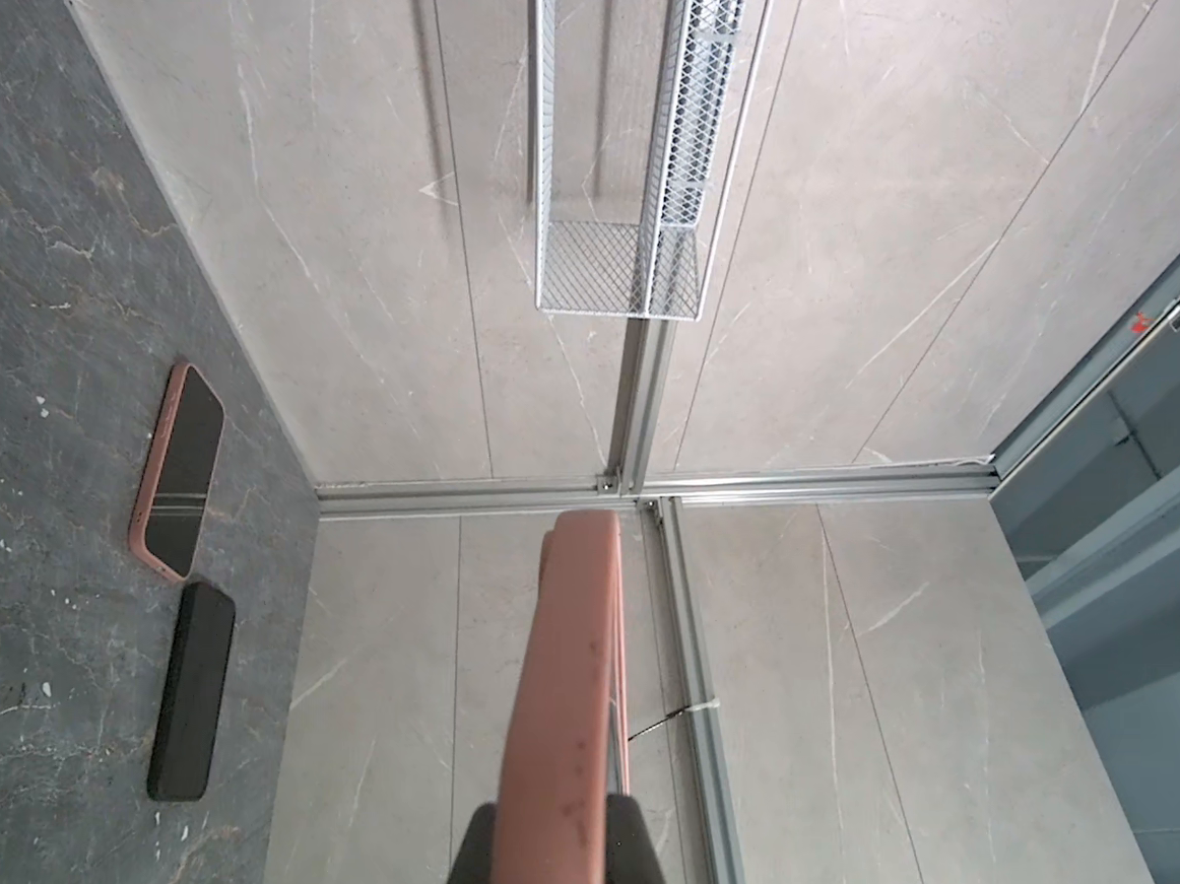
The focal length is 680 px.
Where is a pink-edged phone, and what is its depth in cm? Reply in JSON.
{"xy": [166, 525], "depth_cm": 49.6}
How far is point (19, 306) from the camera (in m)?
0.371
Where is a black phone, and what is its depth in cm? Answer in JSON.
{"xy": [206, 613], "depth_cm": 55.0}
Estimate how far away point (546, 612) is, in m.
0.090
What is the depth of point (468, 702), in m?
0.836
